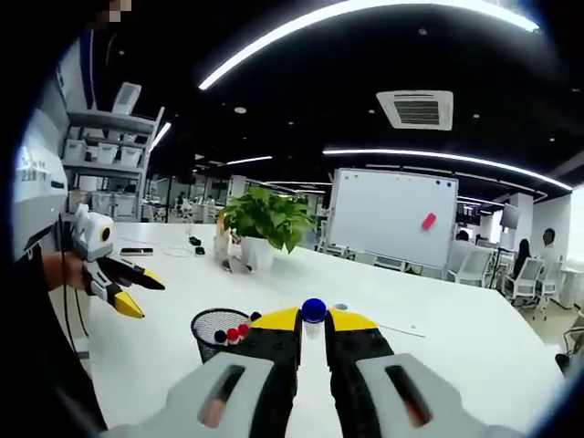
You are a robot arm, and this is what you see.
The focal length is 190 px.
Quick one: depth of pixel x=449, y=146? A rough figure will do. Say it as you would aloud. two hundred eighty-one centimetres
Let me check the distance from pixel x=453, y=130 to pixel x=449, y=146. A rough figure will do. Say it as you would aloud. sixty-two centimetres
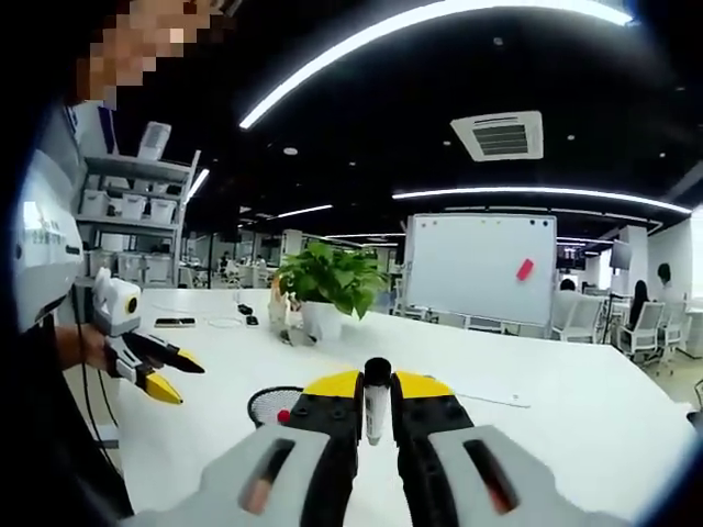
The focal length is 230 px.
Quick one: depth of pixel x=525, y=189? A rough figure will do. Say it as you would aloud. three hundred fourteen centimetres
Let me check the distance from pixel x=290, y=226 to pixel x=495, y=171. A rough figure will do. Say it as you would aloud. four hundred fifty centimetres
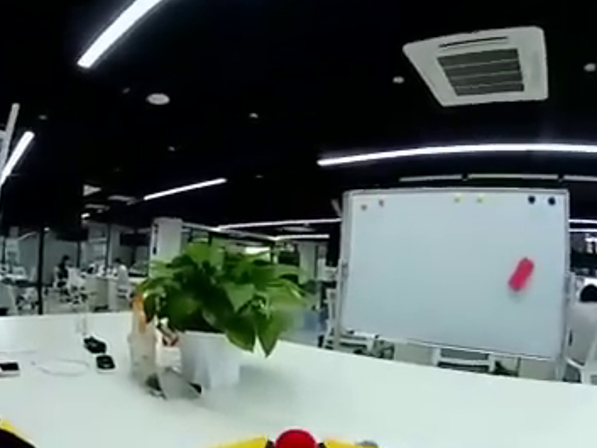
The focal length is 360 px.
Quick one: depth of pixel x=191, y=323? A rough figure will do. Say it as you would aloud. seventy centimetres
Let me check the distance from pixel x=191, y=323 to pixel x=188, y=195. A rough figure will do. Say it as you would aloud. four hundred ninety-two centimetres
